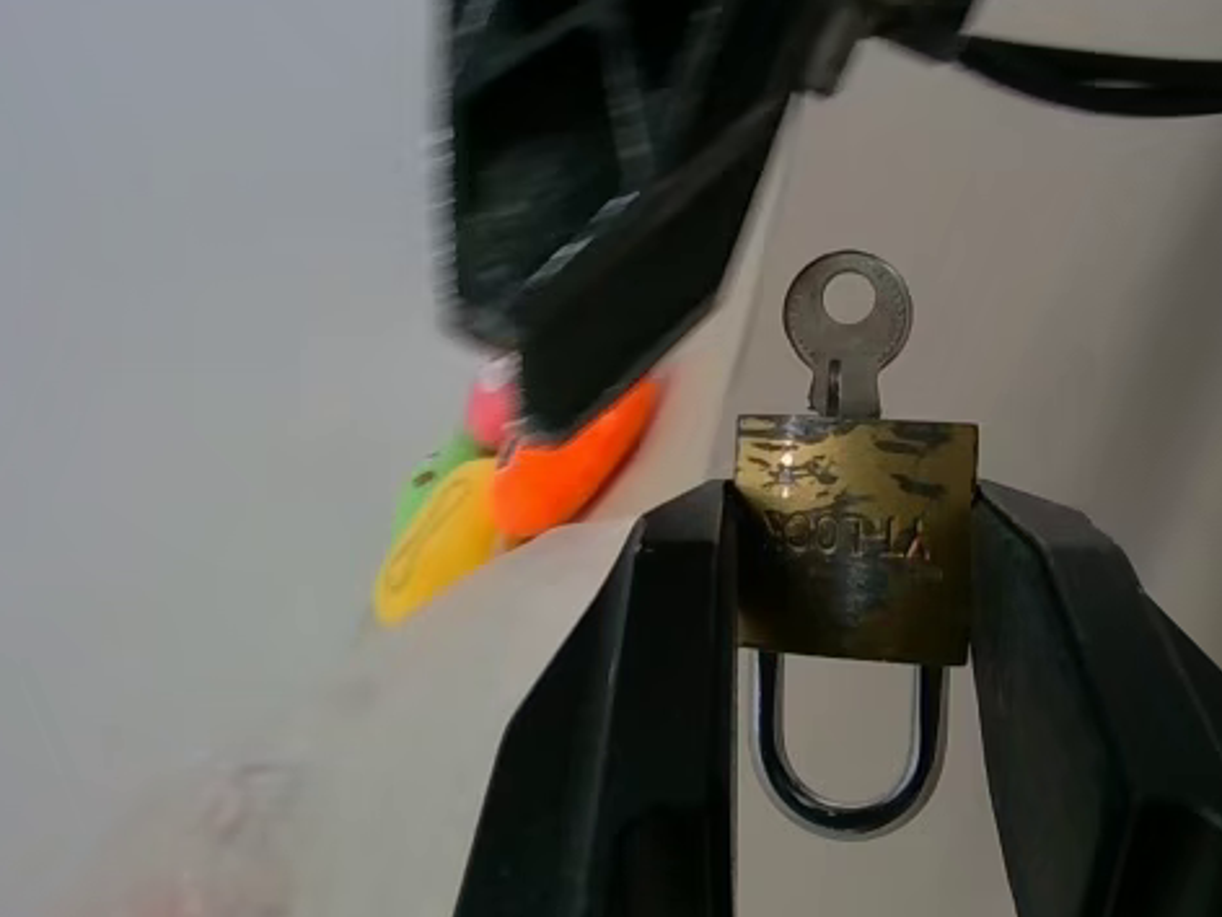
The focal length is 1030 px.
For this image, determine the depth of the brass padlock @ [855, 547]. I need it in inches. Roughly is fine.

Approximately 4 inches.

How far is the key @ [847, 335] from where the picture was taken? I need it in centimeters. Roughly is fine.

I'd say 10 centimeters.

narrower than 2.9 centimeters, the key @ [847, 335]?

yes

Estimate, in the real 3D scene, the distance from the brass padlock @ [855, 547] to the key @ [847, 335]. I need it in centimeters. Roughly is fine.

That's roughly 2 centimeters.

